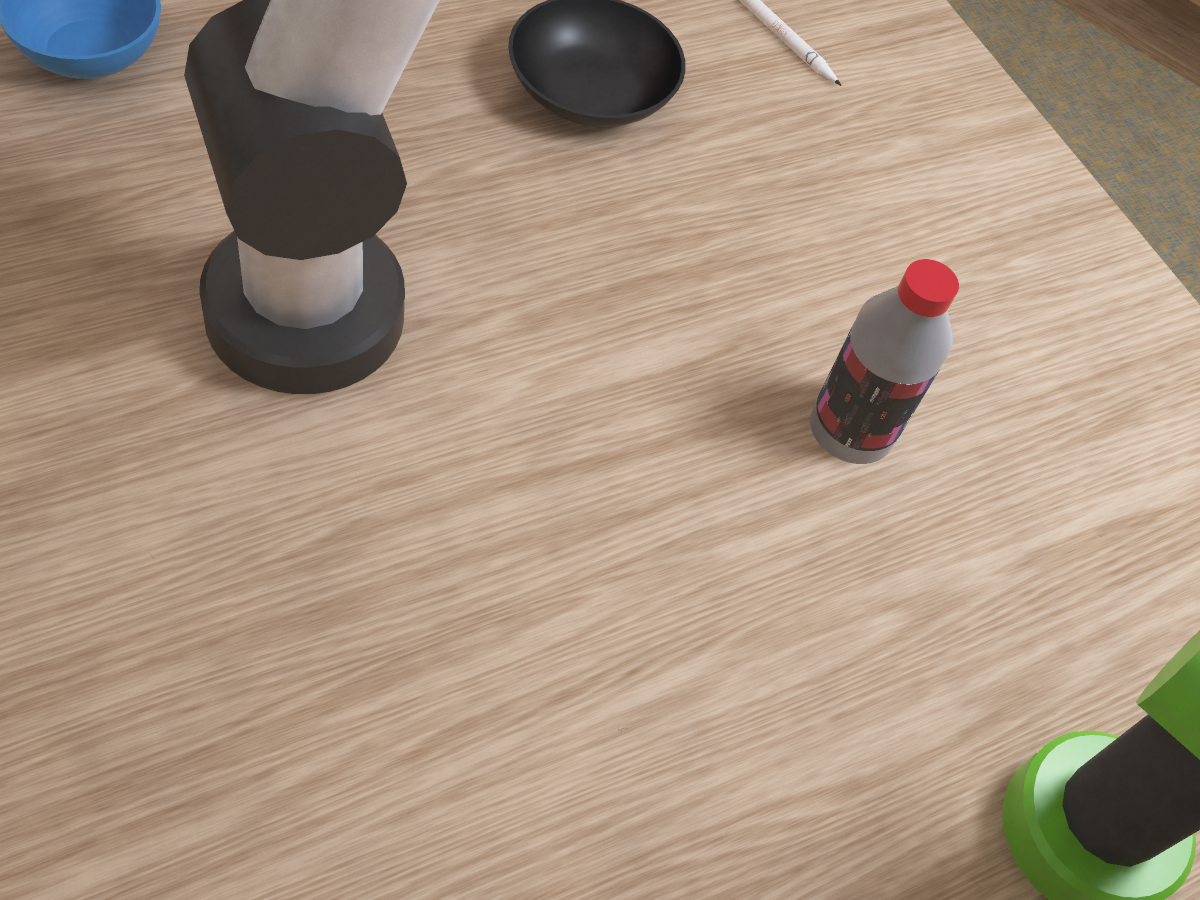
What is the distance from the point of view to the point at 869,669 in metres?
0.76

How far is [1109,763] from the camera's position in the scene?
0.65 meters

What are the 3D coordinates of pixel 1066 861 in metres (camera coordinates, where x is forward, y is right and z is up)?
(0.677, 0.234, -0.207)

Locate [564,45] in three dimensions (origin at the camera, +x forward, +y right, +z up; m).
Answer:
(0.990, -0.026, 0.297)

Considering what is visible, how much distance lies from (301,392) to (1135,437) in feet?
1.75

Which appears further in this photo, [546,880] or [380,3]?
[546,880]

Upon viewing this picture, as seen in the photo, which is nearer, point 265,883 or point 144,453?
point 265,883

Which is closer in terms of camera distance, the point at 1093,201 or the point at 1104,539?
the point at 1104,539

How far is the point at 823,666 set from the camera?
75.5 cm

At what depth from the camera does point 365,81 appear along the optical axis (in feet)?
2.12

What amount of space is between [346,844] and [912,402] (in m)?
0.40

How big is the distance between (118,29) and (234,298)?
28.0 cm

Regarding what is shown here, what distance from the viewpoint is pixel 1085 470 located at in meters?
0.86

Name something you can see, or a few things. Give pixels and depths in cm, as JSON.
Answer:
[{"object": "bowl", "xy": [81, 33], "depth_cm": 93.2}]

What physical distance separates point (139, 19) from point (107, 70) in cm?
6.4

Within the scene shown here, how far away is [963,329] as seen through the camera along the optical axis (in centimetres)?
90.7

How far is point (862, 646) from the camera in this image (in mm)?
766

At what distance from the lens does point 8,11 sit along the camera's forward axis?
896 millimetres
